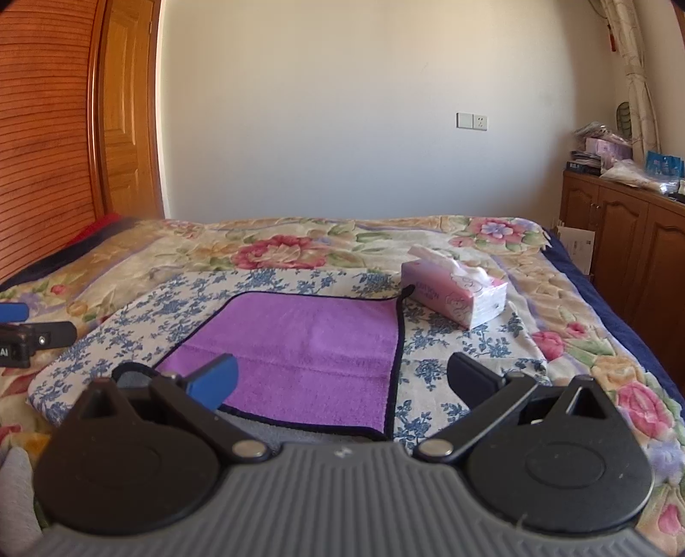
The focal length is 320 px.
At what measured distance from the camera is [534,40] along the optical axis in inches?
45.12

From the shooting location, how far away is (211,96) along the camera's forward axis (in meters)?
1.57

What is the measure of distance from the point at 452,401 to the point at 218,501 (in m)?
0.30

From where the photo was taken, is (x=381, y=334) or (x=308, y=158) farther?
(x=308, y=158)

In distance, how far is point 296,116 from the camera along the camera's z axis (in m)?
1.58

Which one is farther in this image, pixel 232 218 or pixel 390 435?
pixel 232 218

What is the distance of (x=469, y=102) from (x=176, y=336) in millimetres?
1695

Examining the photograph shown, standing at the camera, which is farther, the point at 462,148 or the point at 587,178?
the point at 462,148

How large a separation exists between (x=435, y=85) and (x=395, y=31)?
15.00 inches

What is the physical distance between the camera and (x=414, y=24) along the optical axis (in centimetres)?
126.3

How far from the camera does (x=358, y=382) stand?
1.063 ft

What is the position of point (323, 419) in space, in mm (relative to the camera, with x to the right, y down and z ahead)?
(-19, 130, 277)

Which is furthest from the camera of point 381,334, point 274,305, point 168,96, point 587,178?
point 168,96

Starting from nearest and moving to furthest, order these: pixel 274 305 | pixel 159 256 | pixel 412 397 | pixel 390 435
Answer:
1. pixel 390 435
2. pixel 412 397
3. pixel 274 305
4. pixel 159 256

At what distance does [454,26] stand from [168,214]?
2138mm

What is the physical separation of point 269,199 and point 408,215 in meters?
0.81

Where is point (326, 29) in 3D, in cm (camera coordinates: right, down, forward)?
(-9.8, -138.1, 134.3)

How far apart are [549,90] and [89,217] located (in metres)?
2.26

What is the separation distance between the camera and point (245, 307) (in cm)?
48.8

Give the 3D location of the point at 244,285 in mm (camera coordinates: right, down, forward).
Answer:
(-189, 8, 585)

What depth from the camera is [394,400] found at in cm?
29.6

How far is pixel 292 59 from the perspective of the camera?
1.44 metres

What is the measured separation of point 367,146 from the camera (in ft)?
5.25
